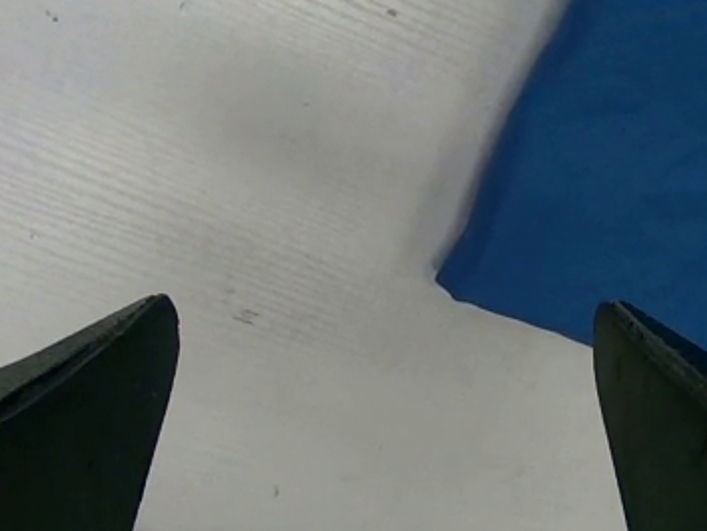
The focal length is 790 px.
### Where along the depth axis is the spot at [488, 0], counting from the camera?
Around 28.7 cm

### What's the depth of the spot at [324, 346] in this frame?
Around 32.4 cm

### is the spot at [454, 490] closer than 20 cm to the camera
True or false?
False

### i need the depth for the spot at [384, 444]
Around 34.1 cm

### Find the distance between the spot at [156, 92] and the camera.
Around 28.7 cm

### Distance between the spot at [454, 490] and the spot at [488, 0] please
Around 20.9 cm

